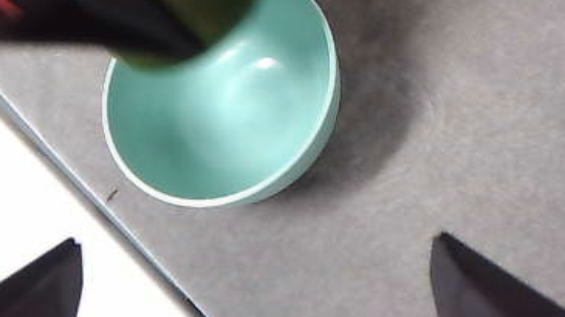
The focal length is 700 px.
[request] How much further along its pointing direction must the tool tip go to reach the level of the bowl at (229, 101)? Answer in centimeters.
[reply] 25 centimeters
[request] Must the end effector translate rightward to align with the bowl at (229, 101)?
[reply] No
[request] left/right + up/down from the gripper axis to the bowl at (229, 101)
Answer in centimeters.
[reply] Left 1 centimeter and down 7 centimeters
